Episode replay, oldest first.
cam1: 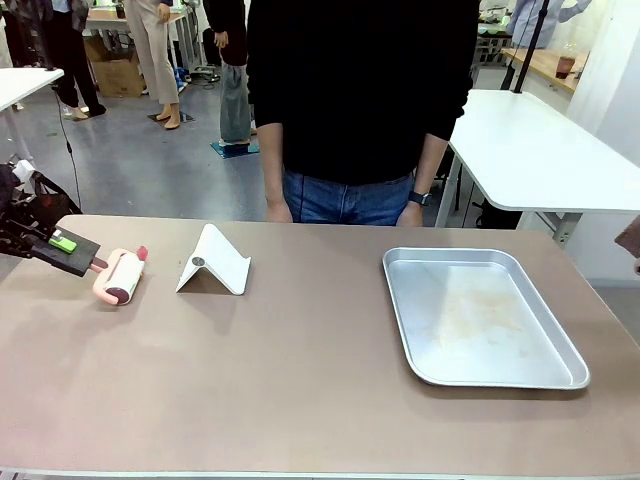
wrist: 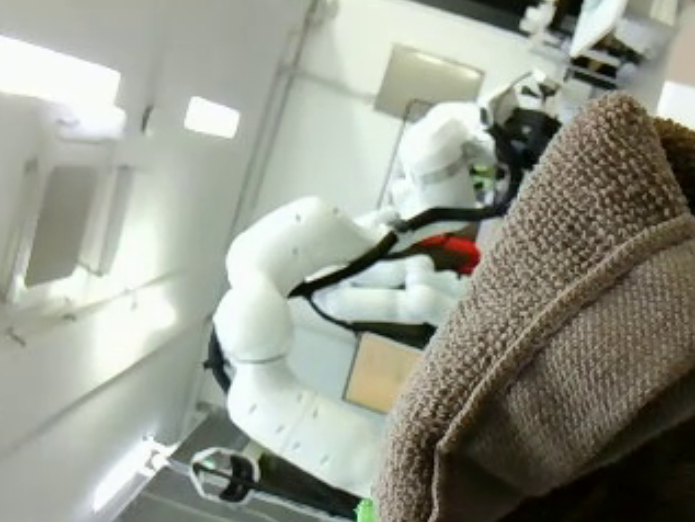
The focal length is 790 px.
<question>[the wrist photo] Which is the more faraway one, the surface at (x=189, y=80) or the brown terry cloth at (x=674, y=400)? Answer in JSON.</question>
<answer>{"value": "surface at (x=189, y=80)"}</answer>
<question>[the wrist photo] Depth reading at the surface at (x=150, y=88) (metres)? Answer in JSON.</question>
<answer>{"value_m": 3.64}</answer>
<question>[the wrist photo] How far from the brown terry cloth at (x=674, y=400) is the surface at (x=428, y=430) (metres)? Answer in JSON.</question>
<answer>{"value_m": 0.03}</answer>
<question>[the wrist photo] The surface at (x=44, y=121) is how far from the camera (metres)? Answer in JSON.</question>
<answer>{"value_m": 2.86}</answer>
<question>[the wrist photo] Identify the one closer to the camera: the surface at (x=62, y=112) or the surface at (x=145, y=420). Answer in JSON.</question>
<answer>{"value": "surface at (x=62, y=112)"}</answer>
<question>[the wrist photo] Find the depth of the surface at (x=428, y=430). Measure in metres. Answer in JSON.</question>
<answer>{"value_m": 0.11}</answer>
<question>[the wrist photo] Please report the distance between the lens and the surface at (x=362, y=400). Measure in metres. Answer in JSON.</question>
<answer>{"value_m": 3.58}</answer>
